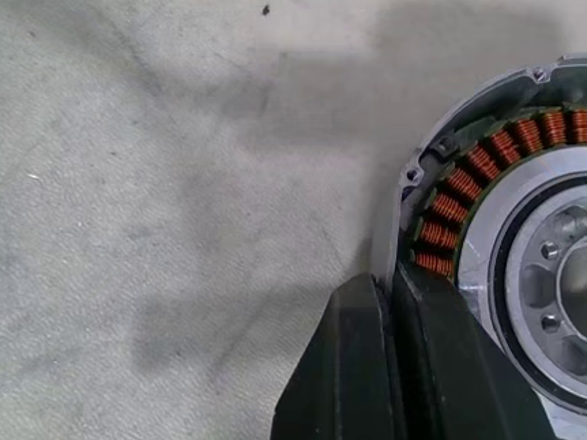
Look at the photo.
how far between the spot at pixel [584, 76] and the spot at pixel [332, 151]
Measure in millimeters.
58 mm
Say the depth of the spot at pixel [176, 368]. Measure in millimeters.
107 mm
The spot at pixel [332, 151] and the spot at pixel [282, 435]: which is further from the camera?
the spot at pixel [332, 151]
